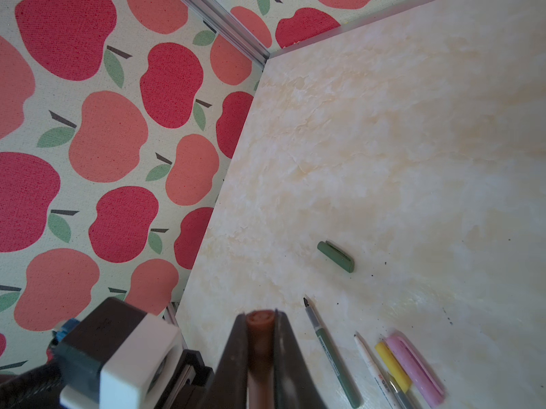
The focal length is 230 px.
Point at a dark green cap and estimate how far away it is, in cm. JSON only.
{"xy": [335, 256], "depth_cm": 31.3}
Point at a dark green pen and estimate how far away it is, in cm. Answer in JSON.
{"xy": [332, 357], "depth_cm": 28.3}
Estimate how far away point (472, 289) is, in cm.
21.5
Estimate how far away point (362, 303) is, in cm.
28.2
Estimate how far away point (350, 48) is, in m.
0.408
